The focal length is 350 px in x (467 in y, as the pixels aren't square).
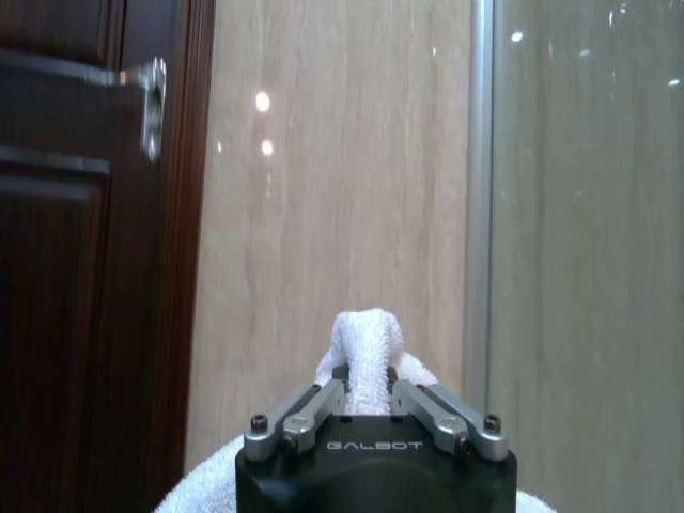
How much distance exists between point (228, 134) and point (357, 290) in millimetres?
322

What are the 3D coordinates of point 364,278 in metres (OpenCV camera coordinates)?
(0.035, 0.022, 0.661)

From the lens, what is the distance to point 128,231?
26.94 inches

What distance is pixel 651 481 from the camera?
0.697 meters

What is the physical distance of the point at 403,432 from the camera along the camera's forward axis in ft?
0.446

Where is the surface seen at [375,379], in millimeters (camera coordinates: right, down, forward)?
(15, 45, 178)

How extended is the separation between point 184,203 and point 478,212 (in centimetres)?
55.5

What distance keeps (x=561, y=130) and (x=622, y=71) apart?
17.4cm

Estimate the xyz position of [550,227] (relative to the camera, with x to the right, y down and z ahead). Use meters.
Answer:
(0.419, -0.055, 0.706)

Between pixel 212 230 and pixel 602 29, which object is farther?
pixel 602 29

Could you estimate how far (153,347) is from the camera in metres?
0.679

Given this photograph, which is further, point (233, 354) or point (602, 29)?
point (602, 29)

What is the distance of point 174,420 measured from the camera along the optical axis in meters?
0.571

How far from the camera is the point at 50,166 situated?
2.197 ft

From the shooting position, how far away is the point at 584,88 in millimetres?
725

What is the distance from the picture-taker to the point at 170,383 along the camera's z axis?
0.577 meters

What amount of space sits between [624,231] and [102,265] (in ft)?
3.490

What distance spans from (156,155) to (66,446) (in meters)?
0.457

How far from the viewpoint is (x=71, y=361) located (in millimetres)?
662

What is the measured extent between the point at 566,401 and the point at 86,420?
0.949 m
